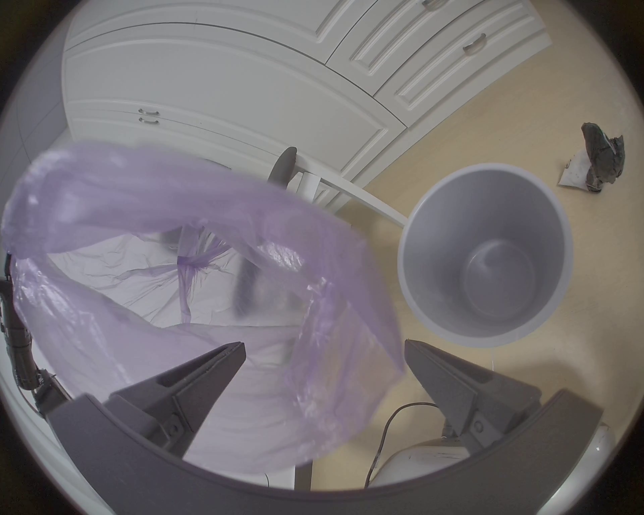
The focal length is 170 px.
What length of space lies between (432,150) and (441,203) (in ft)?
1.458

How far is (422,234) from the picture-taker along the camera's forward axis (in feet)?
0.882

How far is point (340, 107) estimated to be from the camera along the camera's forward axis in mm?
478

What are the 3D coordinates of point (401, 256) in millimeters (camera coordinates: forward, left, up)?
(251, -122, 1)

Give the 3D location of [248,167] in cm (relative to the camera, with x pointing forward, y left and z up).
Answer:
(71.9, 34.0, 42.0)

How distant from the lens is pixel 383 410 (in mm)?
407

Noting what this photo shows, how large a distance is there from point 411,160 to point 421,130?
0.413ft

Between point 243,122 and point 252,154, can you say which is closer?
point 243,122

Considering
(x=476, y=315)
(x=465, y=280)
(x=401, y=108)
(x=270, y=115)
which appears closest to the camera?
(x=476, y=315)

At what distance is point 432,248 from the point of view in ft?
0.935

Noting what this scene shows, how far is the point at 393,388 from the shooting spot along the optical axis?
0.414 meters

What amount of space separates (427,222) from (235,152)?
2.550 feet

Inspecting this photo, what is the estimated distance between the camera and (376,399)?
436mm

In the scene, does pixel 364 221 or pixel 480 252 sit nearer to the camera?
pixel 480 252

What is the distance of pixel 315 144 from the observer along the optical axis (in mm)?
619

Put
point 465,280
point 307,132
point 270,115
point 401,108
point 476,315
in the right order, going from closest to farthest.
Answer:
point 476,315 → point 465,280 → point 401,108 → point 270,115 → point 307,132

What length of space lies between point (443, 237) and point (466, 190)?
0.323 ft

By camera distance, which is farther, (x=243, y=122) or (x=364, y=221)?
(x=364, y=221)

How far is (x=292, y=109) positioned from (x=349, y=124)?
0.208 metres

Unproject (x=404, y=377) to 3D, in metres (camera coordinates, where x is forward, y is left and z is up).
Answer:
(0.399, -0.232, -0.333)

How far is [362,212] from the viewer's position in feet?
2.597

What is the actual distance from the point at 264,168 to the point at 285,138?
0.191 m

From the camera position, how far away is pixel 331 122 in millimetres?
529
